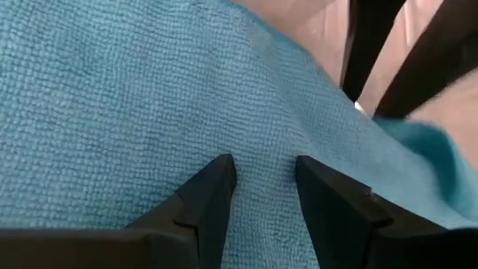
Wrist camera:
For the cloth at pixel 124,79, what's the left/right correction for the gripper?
Left: 5 centimetres
